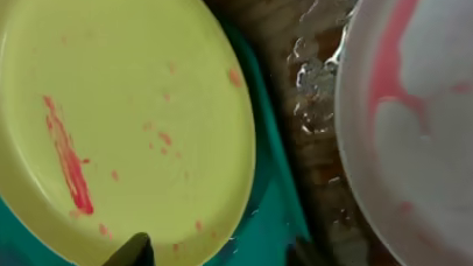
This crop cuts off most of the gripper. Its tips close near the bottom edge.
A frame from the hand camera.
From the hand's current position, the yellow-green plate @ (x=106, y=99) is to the left.
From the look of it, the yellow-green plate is 21.6 centimetres from the camera.
